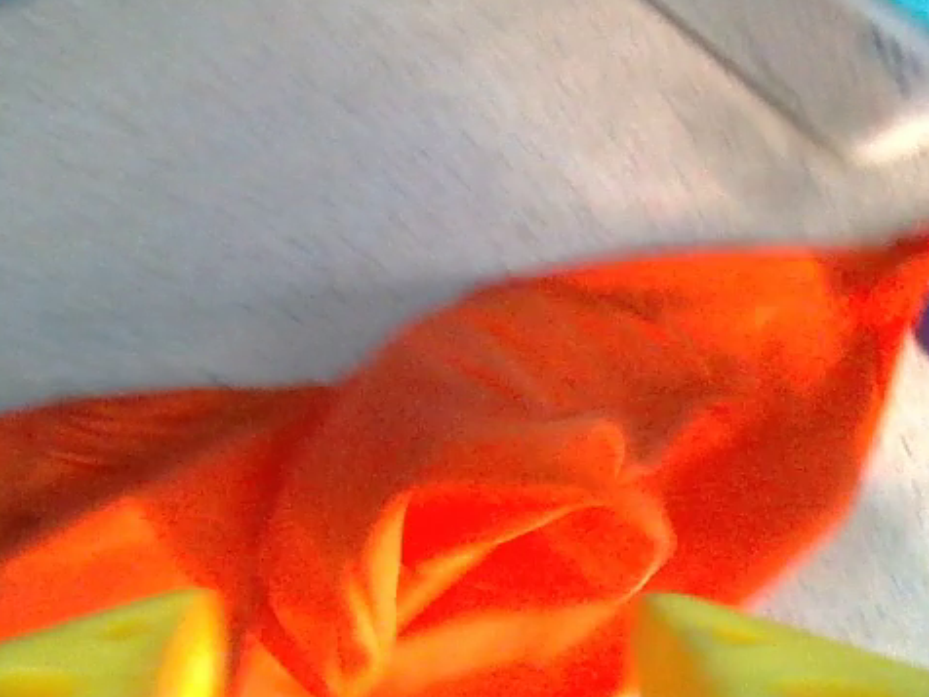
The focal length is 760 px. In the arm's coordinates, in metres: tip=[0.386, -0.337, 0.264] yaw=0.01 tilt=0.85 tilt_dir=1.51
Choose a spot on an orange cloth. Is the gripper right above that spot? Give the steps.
Orange cloth: pixel (432, 532)
Where the gripper would land: (379, 648)
Error right in the image ~ 0.018 m
Error up in the image ~ 0.042 m
Image right, in the arm's axes = (cos(yaw), sin(yaw)) = (cos(0.01), sin(0.01)) = (1.000, 0.010)
Image up, in the arm's axes = (-sin(yaw), cos(yaw)) = (-0.010, 1.000)
Move = error right * image right + error up * image up = 0.018 * (1.000, 0.010) + 0.042 * (-0.010, 1.000) = (0.018, 0.042) m
New position = tip + move = (0.386, -0.337) + (0.018, 0.042) = (0.404, -0.295) m
Distance to move = sqrt(0.018**2 + 0.042**2) = 0.046 m
Lined up (within 0.02 m)? 0.046 >= 0.02, so no
